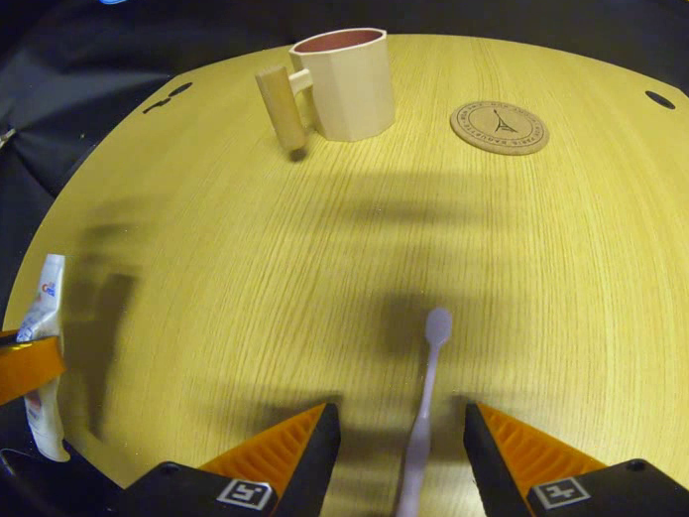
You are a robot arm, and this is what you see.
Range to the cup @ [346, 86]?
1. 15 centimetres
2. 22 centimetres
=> 2.
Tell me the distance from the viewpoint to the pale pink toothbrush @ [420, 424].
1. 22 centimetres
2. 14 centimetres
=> 2.
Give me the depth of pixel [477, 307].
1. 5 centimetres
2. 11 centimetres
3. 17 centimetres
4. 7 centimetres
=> 3.
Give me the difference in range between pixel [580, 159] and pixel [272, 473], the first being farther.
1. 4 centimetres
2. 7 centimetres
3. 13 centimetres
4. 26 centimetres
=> 3.
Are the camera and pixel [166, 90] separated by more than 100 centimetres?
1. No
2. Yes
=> 1.
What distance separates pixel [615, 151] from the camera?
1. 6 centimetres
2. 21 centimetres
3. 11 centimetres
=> 2.
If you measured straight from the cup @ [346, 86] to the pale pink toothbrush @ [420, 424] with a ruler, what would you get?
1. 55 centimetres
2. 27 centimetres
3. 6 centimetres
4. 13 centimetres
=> 2.
